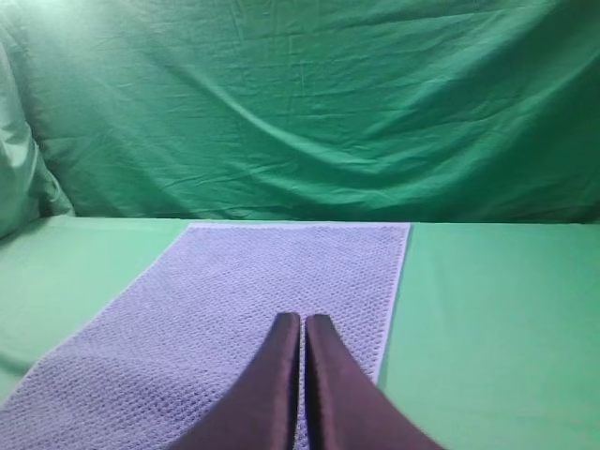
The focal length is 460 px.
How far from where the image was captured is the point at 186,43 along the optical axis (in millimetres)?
778

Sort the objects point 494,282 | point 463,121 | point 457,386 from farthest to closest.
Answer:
point 463,121 → point 494,282 → point 457,386

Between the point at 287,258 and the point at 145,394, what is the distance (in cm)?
28.6

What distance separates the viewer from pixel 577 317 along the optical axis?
49.6cm

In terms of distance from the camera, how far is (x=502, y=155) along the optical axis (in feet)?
2.233

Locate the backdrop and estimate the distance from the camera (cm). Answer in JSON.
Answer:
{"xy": [300, 103], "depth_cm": 75.9}

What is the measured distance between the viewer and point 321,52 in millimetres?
711

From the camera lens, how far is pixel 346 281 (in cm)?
62.0

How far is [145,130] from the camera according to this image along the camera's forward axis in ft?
2.896

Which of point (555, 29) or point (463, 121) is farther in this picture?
point (463, 121)

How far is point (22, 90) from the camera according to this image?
36.59 inches

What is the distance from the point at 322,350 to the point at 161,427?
412 millimetres

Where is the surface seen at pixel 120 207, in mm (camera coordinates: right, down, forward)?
(-380, -14, 994)

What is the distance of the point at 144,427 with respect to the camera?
1.477 feet

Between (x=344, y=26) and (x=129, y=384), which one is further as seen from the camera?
(x=344, y=26)

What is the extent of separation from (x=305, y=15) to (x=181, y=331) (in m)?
0.483

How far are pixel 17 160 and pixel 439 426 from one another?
0.888m

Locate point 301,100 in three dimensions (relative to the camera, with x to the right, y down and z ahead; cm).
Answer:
(0.4, -18.5, 75.6)
